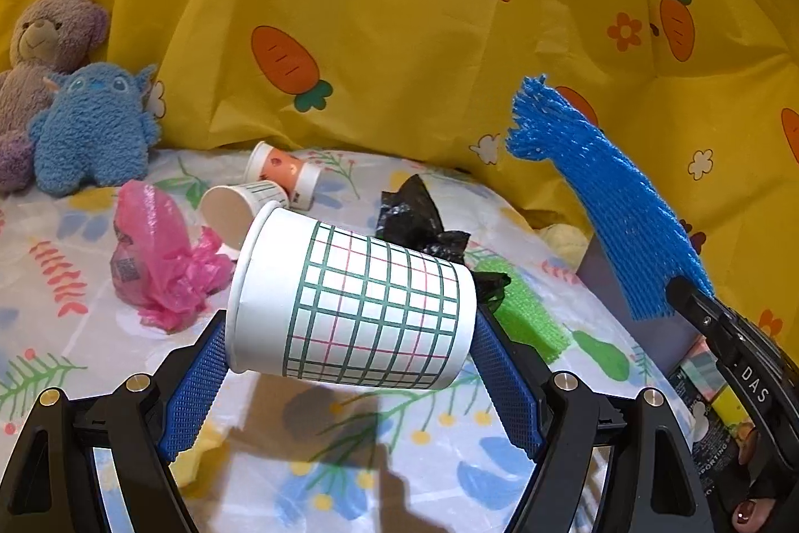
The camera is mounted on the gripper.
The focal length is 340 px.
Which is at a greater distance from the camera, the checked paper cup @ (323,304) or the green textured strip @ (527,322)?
The green textured strip
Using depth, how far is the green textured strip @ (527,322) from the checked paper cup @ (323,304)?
24.5 centimetres
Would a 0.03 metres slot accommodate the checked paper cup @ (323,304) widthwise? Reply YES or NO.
NO
